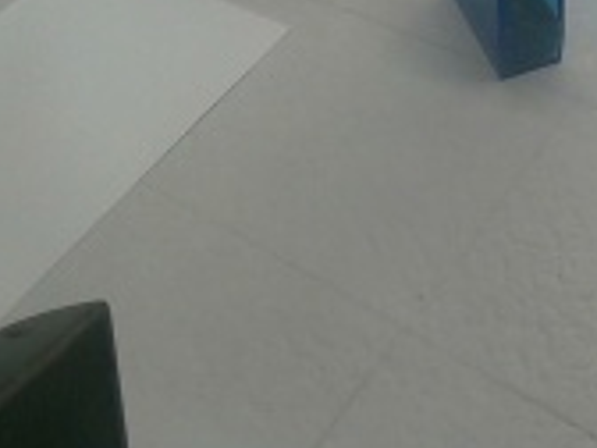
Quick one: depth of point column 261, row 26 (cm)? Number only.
27.9
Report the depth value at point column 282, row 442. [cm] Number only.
18.8
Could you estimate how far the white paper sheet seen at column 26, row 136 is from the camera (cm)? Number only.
27.3
